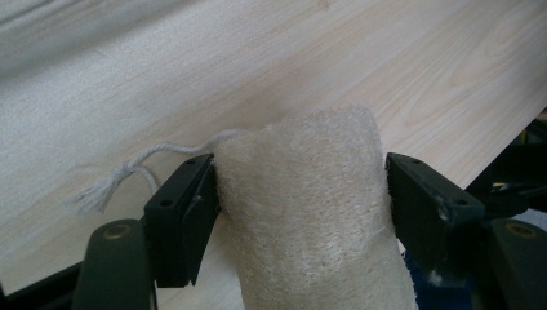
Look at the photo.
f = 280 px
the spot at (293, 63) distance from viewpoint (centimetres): 13.3
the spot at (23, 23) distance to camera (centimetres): 9.3
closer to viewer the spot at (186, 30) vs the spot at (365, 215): spot at (365, 215)
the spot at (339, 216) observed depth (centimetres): 7.3
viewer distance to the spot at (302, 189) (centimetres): 7.2
